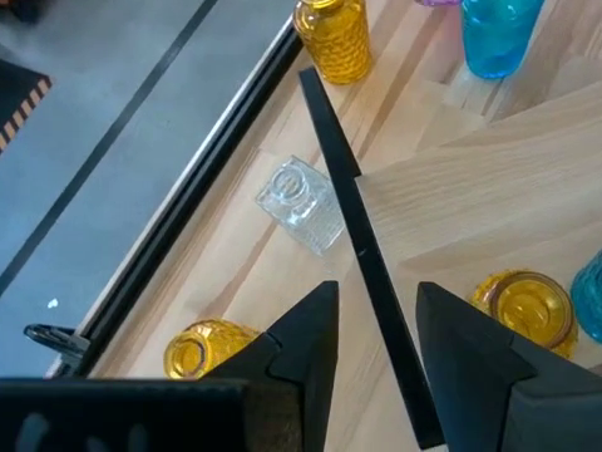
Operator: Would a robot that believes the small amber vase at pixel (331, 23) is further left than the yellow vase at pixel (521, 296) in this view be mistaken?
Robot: No
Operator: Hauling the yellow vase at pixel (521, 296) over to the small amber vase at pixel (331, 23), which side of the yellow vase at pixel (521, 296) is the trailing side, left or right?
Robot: Right
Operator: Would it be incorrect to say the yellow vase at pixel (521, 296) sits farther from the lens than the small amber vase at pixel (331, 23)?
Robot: Yes
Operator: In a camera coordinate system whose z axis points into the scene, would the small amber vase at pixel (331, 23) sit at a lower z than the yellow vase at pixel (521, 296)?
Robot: No
